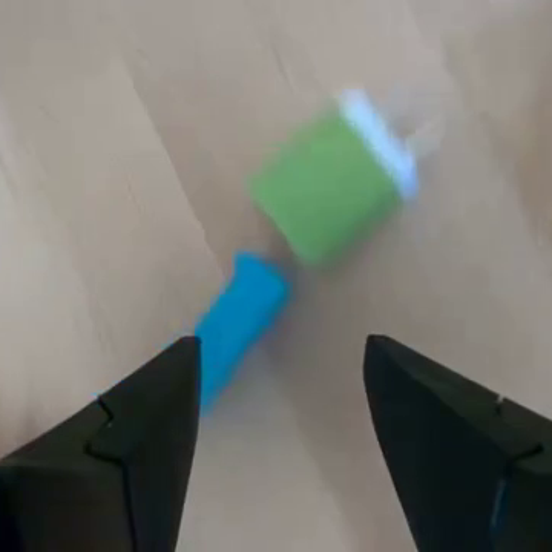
<question>How far does the hand need to go straight ahead to be even with the green block at x=328, y=187? Reply in plain English.</question>
<answer>About 3.5 cm, forward only.</answer>
<question>How far must I translate sideways so my jaws align with the green block at x=328, y=187? Reply in plain English.</question>
<answer>1.2 cm to the right to line up with the green block at x=328, y=187.</answer>
